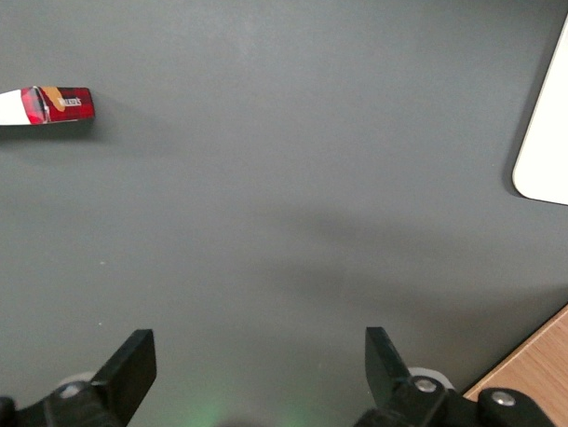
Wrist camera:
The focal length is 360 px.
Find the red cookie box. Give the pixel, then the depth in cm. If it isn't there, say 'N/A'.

(x=39, y=105), 41 centimetres

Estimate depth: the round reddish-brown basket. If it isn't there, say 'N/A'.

N/A

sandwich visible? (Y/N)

N

